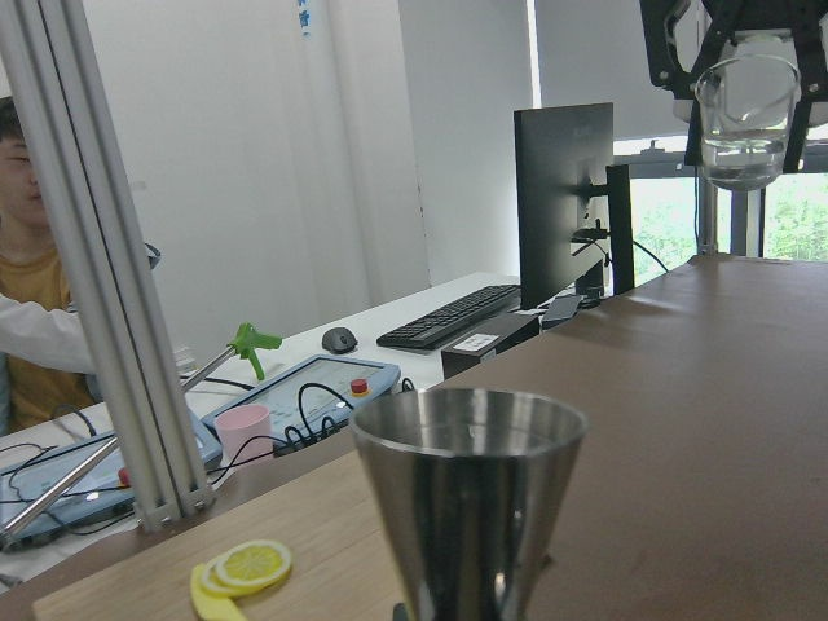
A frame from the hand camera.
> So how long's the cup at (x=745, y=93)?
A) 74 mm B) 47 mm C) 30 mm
A
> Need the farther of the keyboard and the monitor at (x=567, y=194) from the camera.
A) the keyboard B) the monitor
A
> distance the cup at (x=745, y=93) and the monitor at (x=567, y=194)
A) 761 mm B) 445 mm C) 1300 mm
A
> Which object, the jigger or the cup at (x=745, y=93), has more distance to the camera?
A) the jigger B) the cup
B
